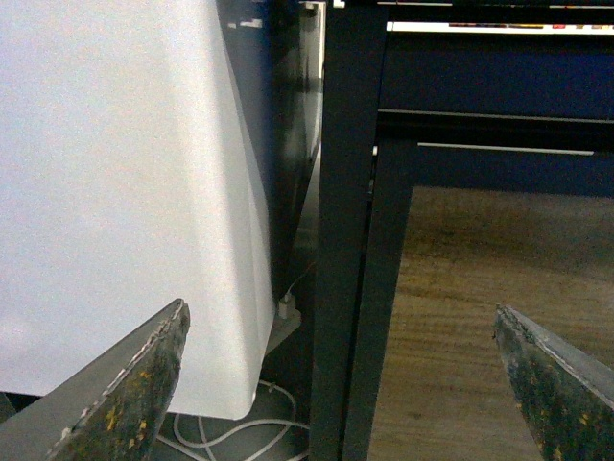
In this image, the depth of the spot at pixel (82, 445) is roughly 6 cm.
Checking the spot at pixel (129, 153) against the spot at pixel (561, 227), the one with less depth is the spot at pixel (129, 153).
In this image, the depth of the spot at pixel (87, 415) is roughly 6 cm.
